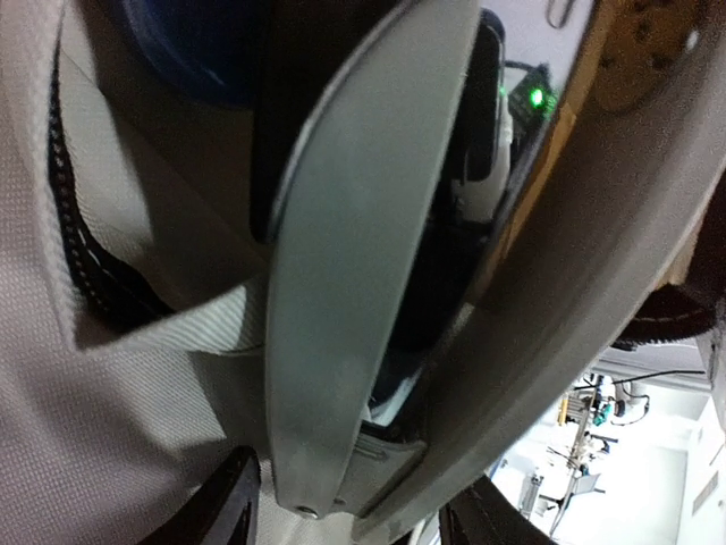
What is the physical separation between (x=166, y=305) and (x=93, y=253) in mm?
17

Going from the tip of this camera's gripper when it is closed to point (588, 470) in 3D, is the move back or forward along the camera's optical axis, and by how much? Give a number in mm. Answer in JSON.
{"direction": "forward", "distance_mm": 2152}

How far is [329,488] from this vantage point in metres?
0.076

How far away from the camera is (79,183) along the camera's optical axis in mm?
53

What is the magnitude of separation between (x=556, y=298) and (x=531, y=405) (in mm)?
17

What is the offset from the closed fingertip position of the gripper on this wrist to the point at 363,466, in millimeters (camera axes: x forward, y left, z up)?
(-22, -2, 11)

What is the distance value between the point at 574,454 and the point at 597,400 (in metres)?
0.500

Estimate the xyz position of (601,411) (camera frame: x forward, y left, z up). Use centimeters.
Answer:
(237.3, -188.4, -110.5)

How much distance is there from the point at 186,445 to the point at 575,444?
10.167ft

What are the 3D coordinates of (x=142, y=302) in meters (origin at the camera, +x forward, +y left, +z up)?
(0.063, 0.038, -0.007)

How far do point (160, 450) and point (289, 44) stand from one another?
3.20 inches

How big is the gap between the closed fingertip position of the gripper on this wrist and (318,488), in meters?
0.019

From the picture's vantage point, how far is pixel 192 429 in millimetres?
78

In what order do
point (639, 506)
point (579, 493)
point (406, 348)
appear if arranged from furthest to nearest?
1. point (639, 506)
2. point (579, 493)
3. point (406, 348)

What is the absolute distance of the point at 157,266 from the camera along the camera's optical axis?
67 millimetres

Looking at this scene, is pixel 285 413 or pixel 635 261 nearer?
pixel 635 261

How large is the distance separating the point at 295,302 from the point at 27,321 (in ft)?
0.154

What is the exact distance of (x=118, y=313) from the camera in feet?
0.192

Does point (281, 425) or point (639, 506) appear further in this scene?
point (639, 506)

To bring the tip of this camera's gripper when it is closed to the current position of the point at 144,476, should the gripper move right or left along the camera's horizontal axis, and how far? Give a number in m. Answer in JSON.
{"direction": "left", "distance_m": 0.045}

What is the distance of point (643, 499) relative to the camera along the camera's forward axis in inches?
130.69

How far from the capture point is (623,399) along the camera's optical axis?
165.6cm

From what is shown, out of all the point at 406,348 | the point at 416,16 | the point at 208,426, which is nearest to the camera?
the point at 416,16

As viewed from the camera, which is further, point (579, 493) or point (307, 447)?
point (579, 493)

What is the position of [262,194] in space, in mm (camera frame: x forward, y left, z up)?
(48, 12, 9)

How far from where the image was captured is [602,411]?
2376mm

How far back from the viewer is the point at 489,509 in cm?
6.1
